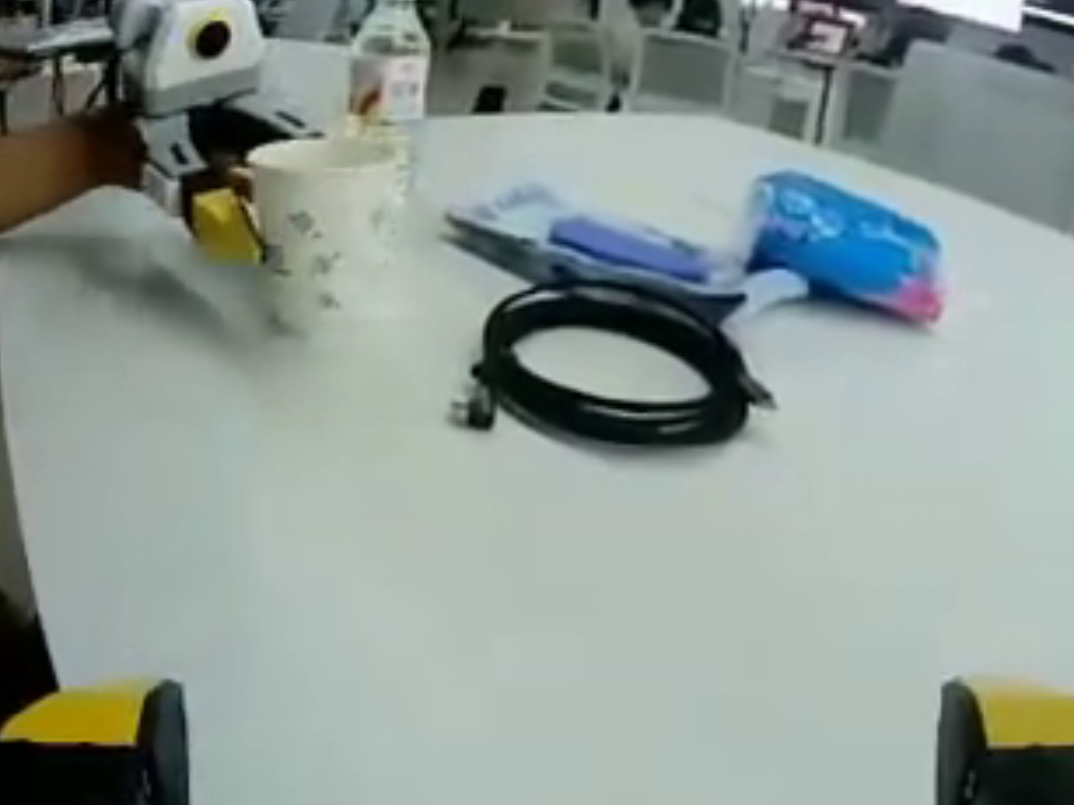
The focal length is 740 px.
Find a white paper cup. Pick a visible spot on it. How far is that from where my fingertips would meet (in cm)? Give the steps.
Where the fingertips would meet: pixel (582, 655), depth ≈ 12.8 cm
White paper cup: pixel (327, 194), depth ≈ 31.5 cm
Forward = object depth - fingertip depth = 31.5 - 12.8 = 18.7 cm
Right of the fingertips ≈ -9.7 cm
Down from the fingertips ≈ -12.6 cm
Straight-line distance = √(forward² + right² + down²) = √(18.7² + (-9.7)² + (-12.6)²) = 24.5 cm
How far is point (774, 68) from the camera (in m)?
3.103
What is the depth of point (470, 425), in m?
0.285
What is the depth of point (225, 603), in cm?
18.6
